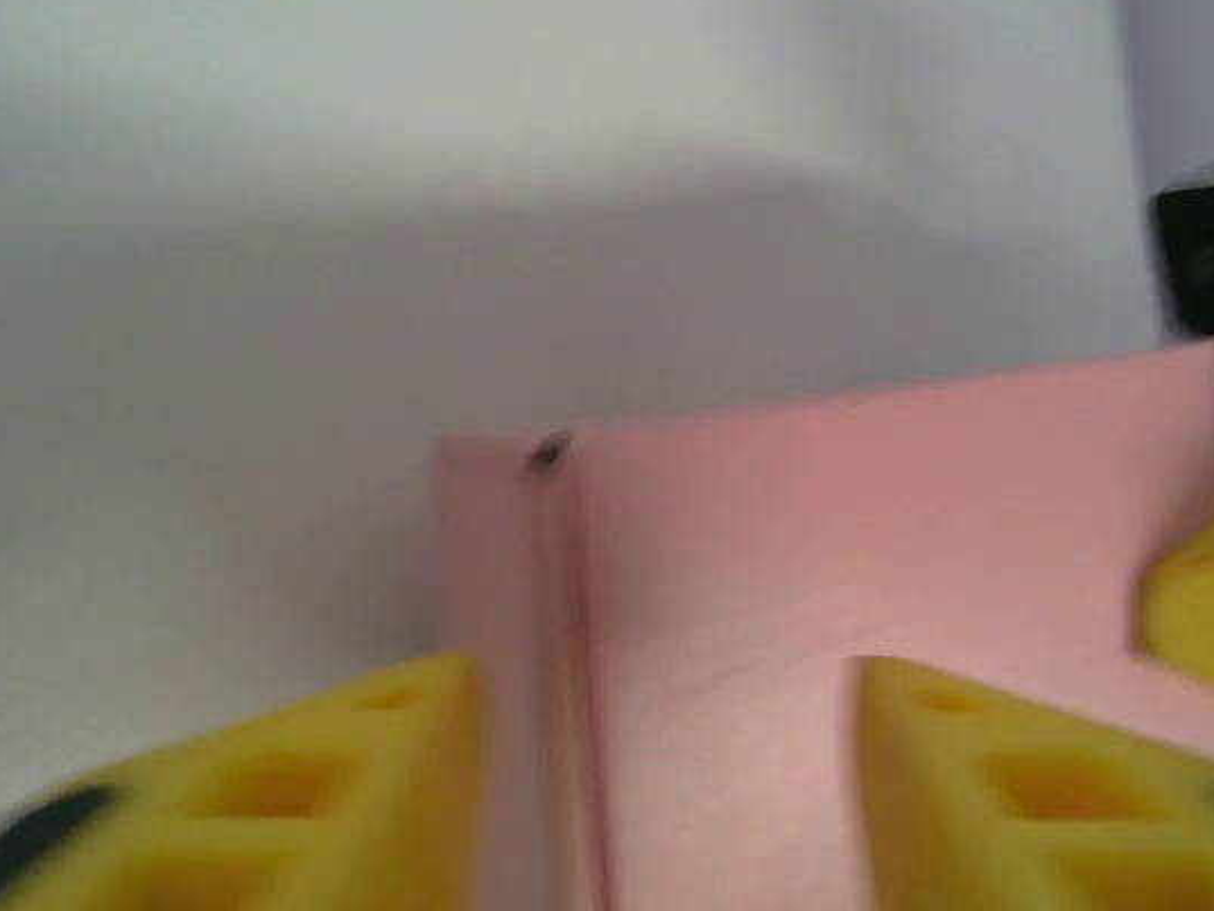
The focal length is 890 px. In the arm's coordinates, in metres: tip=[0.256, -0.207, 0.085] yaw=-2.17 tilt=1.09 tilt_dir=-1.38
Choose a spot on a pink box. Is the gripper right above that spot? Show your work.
Pink box: at (668, 588)
Where the gripper would land: (577, 685)
Error right in the picture ≈ 0.011 m
Error up in the picture ≈ 0.011 m
Picture right, in the arm's axes = (cos(yaw), sin(yaw)) = (cos(-2.17), sin(-2.17)) = (-0.564, -0.826)
Picture up, in the arm's axes = (-sin(yaw), cos(yaw)) = (0.826, -0.564)
Move = error right × picture right + error up × picture up = 0.011 × (-0.564, -0.826) + 0.011 × (0.826, -0.564) = (0.003, -0.015) m
New position = tip + move = (0.256, -0.207) + (0.003, -0.015) = (0.259, -0.222) m
Distance to move = √(0.003² + (-0.015)²) = 0.015 m
Lined up (within 0.02 m)? 0.015 < 0.02, so yes
